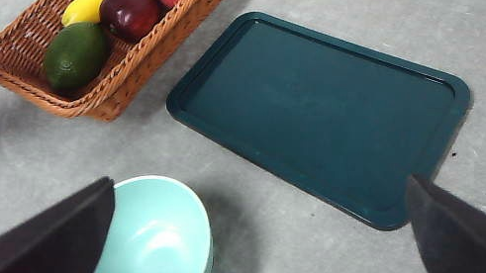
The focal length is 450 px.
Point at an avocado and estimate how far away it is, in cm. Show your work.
Location: (73, 54)
Edge pixels: (48, 83), (102, 29)
Size in the image = sqrt((102 - 48)^2 + (83 - 29)^2) = 76 px
True size ≈ 8.2 cm
Distance from the camera = focal length * true size / size in the image = 450 * 8.2 / 76 = 48.6 cm
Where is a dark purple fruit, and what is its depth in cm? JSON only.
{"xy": [132, 11], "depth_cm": 49.0}
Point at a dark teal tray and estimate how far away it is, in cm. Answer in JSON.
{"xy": [323, 115], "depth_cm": 42.1}
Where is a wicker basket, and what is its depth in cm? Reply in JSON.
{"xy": [26, 68], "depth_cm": 52.3}
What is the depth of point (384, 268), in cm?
33.2
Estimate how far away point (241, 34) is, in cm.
51.3
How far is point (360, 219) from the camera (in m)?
0.353
